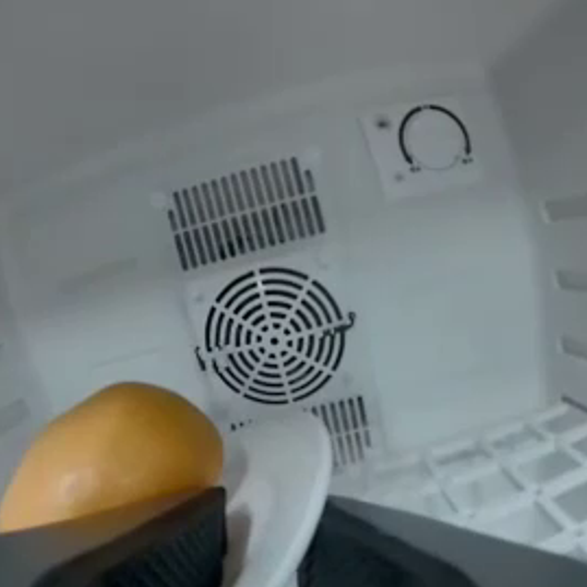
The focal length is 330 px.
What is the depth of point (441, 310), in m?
0.179
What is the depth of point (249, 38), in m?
0.108
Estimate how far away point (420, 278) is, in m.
0.177
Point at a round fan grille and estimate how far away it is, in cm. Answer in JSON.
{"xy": [273, 332], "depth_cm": 18.5}
